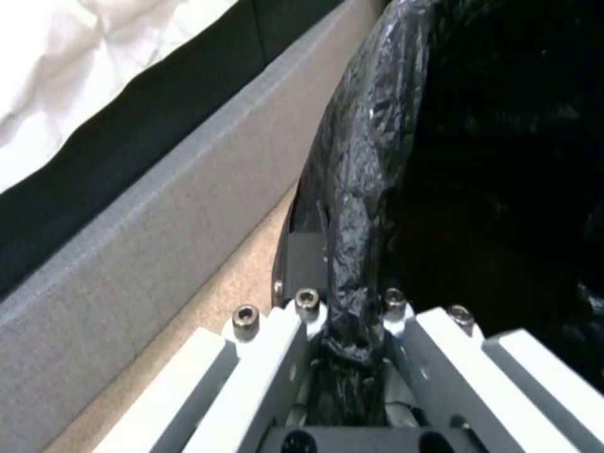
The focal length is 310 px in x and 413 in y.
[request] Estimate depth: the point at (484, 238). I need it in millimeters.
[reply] Roughly 249 millimeters.
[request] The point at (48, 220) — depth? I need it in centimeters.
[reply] Approximately 33 centimeters.
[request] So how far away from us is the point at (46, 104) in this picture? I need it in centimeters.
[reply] 28 centimeters.
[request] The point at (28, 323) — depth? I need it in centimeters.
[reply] Close to 34 centimeters.
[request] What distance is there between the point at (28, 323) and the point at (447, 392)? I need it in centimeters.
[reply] That's roughly 43 centimeters.
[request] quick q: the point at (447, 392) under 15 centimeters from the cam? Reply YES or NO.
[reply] YES
